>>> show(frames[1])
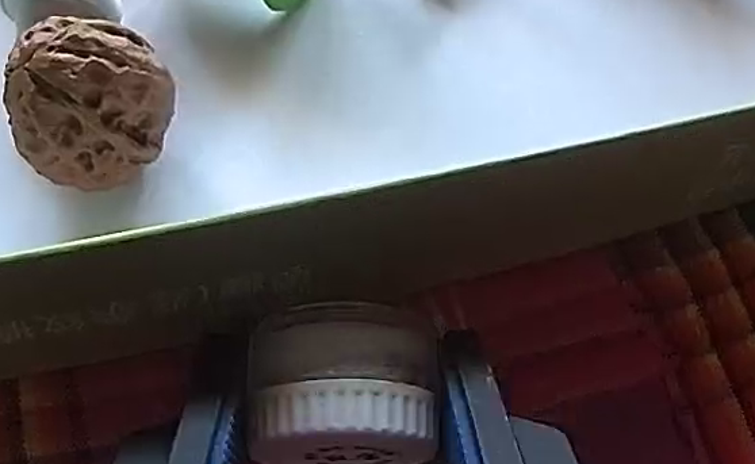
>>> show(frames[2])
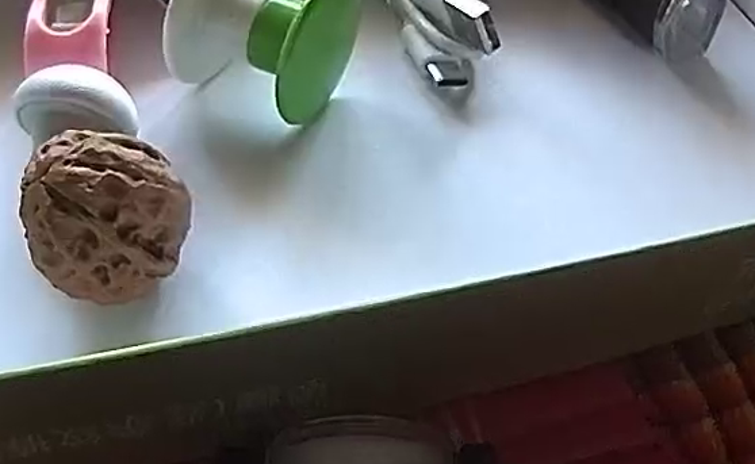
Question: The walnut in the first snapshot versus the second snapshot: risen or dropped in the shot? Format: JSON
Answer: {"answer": "risen"}

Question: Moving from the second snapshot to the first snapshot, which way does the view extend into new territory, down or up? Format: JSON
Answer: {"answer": "down"}

